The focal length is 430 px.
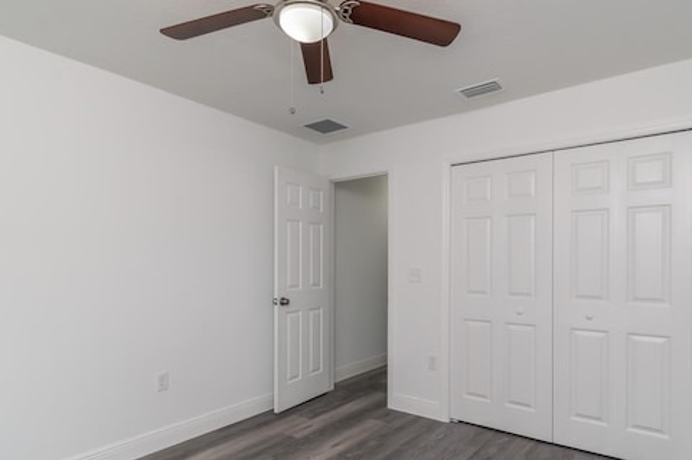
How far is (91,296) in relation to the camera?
269 cm

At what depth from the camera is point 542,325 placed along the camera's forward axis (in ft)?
10.1

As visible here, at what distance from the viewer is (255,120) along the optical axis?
3758 millimetres

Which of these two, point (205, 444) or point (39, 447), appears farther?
point (205, 444)

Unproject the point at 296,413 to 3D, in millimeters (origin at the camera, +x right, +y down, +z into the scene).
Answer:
(-424, 1570, 3630)

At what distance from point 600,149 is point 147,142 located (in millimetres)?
3091

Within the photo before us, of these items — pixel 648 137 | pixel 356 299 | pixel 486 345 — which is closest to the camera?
pixel 648 137

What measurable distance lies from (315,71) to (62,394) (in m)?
2.33

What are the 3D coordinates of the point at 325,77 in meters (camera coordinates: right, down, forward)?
(-0.10, -0.75, 2.17)

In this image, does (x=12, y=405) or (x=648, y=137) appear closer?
(x=12, y=405)

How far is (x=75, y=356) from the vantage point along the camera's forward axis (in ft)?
8.51

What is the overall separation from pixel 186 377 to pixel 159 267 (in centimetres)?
84

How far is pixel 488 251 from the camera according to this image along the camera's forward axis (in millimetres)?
3350

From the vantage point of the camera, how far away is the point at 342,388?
4.31 metres

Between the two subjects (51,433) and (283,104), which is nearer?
(51,433)

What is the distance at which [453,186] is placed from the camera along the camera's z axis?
3.56 m

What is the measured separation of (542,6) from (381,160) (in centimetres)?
208

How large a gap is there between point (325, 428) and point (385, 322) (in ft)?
7.36

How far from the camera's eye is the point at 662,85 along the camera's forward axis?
2.67 m

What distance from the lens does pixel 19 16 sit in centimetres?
221

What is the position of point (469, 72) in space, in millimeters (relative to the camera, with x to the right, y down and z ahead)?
(782, -990, 2777)

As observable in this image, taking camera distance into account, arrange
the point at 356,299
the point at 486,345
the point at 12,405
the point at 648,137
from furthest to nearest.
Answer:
the point at 356,299 > the point at 486,345 > the point at 648,137 > the point at 12,405

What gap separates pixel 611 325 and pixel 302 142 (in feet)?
9.94
